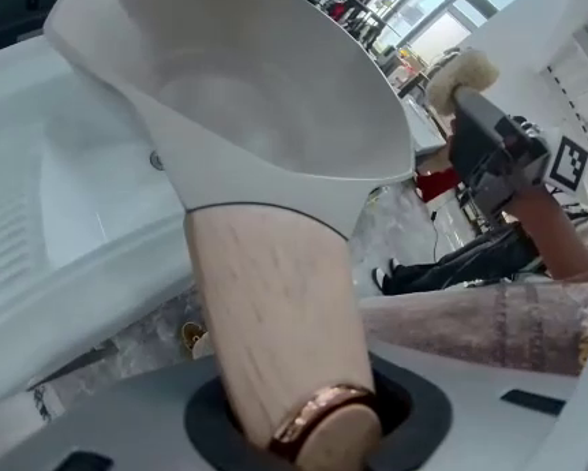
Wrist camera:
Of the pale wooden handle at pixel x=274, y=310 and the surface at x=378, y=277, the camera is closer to the pale wooden handle at pixel x=274, y=310.
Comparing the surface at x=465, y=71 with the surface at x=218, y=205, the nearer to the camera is the surface at x=218, y=205.
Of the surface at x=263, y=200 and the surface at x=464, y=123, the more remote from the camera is the surface at x=464, y=123.
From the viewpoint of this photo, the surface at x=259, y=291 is 56 millimetres away.
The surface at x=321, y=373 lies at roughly 53 millimetres from the camera.
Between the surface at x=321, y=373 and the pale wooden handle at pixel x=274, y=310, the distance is 23 millimetres.
